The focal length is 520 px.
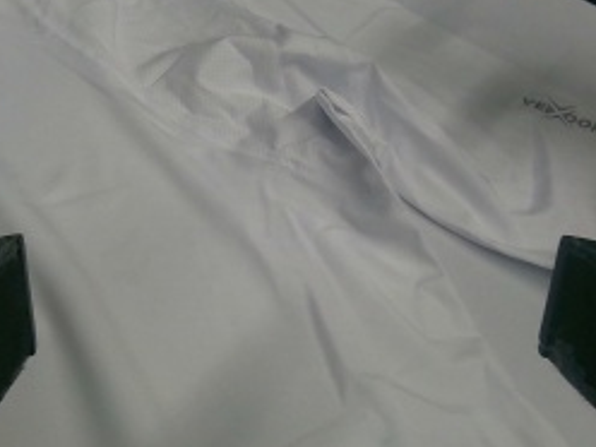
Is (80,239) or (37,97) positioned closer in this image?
(80,239)

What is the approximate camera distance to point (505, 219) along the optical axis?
0.292m

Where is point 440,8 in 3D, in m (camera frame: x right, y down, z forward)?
(0.114, -0.174, 0.434)

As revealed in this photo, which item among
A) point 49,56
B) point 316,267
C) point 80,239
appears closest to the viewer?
point 80,239

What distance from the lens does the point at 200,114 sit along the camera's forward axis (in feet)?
0.870

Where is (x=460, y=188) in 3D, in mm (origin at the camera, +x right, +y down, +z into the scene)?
(88, -19, 298)

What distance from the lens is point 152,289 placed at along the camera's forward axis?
0.659 ft

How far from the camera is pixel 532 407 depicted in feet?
0.739

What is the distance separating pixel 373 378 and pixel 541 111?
25.7cm

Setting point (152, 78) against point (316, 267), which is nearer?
point (316, 267)

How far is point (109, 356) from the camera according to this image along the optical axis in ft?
0.589

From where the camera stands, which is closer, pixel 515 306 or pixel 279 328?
pixel 279 328

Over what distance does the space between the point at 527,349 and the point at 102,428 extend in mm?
183

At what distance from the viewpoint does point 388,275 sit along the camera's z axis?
0.798 feet

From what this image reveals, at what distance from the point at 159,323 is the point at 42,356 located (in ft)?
0.141

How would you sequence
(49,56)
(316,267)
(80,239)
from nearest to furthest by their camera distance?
(80,239) < (316,267) < (49,56)

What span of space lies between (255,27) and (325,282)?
0.621ft

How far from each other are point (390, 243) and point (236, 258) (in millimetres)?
78

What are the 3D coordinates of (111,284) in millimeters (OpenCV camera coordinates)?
(-73, 24, 197)

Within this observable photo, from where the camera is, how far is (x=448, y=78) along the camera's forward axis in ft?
1.213

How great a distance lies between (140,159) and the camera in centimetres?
23.8

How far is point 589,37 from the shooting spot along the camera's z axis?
1.557ft

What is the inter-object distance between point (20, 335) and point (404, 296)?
18.6 cm
